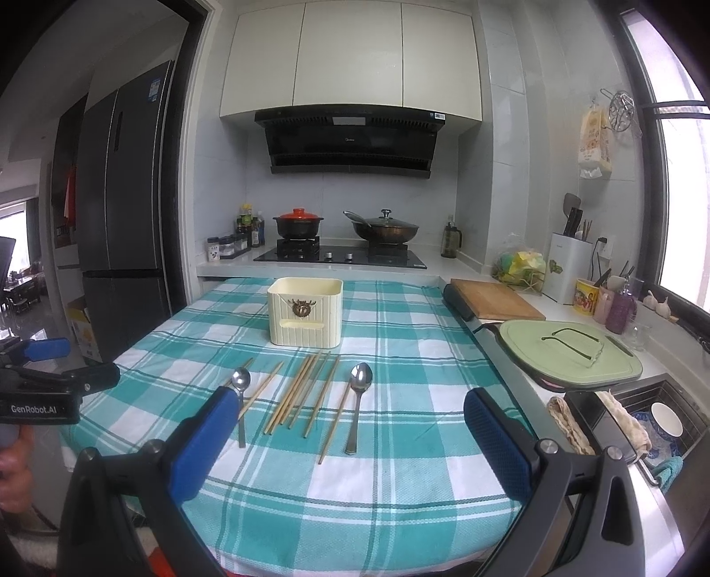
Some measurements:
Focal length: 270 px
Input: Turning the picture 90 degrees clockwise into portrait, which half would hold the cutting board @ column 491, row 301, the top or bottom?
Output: Bottom
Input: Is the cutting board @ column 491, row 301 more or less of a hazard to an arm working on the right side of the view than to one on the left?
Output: More
